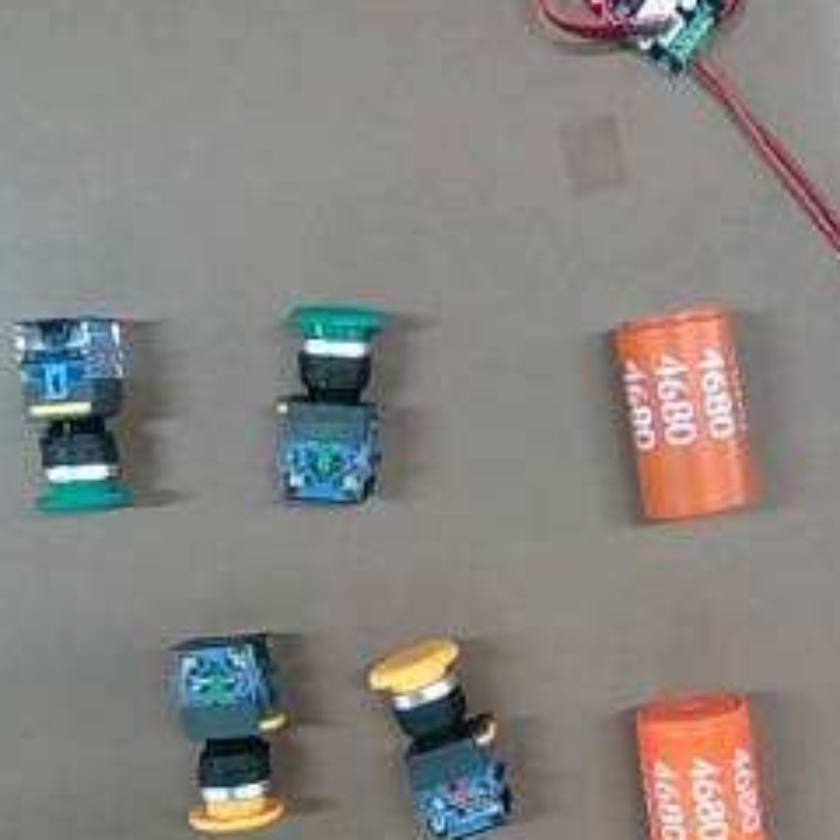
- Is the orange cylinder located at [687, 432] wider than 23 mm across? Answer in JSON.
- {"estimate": true}
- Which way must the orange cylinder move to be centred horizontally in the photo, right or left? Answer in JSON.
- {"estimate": "left"}
